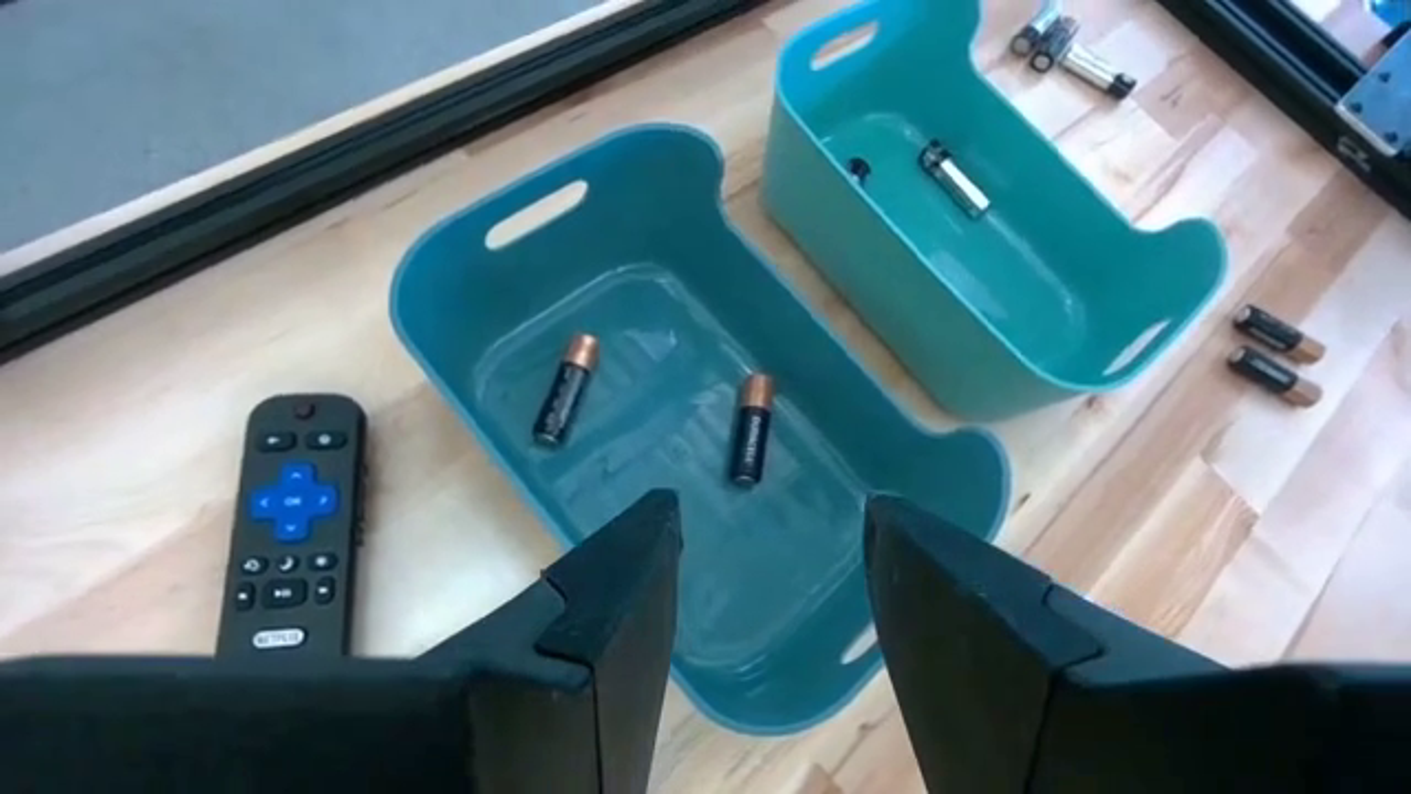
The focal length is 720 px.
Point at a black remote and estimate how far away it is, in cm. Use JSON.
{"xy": [281, 523], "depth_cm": 24.8}
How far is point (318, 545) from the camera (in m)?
0.250
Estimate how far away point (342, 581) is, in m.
0.248
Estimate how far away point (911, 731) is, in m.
0.088
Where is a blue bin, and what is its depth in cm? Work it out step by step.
Position in the image: (512, 307)
Endpoints: (556, 533), (819, 318)
Span in pixels = sqrt((819 - 556)^2 + (533 - 318)^2) = 340 px
Physical span ≈ 13.8 cm
Depth = focal length * physical span / span in pixels = 720 * 13.8 / 340 = 29.2 cm
